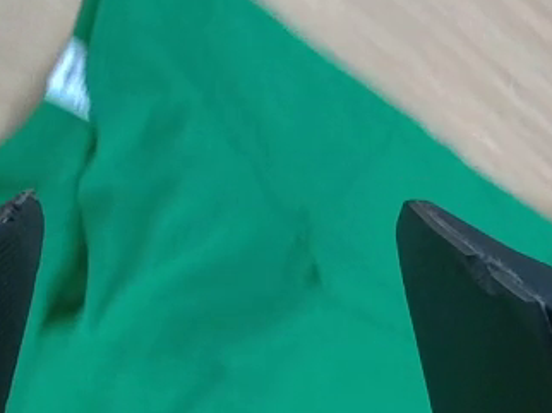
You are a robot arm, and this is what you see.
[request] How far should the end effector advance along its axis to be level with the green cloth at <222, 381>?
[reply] Approx. 6.3cm.
